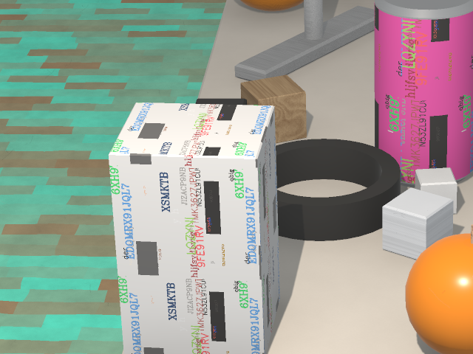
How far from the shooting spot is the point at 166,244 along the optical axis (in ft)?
2.784

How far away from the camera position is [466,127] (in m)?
1.042

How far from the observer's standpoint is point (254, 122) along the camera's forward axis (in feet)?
2.822

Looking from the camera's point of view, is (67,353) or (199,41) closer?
(67,353)

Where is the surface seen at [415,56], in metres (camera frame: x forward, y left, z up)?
(1.012, -0.111, 0.075)

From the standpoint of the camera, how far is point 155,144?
0.838 metres

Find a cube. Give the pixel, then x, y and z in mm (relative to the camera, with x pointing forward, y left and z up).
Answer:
(284,103), at (1116, -33, 50)

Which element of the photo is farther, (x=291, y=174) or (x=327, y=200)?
(x=291, y=174)

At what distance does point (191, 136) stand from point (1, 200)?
1875mm

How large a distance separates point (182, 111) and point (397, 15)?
0.194m

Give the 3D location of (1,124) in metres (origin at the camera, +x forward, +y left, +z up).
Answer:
(2.974, 0.427, 0.096)

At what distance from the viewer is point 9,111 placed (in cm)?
302.6

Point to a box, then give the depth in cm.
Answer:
(196, 228), 84.2 cm

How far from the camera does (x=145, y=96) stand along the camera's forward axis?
306.7 cm

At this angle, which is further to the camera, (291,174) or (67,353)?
(67,353)

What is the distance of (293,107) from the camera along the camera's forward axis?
1.120 metres

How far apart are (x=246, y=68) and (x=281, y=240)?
262 mm

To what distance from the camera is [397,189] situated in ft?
3.326

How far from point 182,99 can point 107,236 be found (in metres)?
0.558
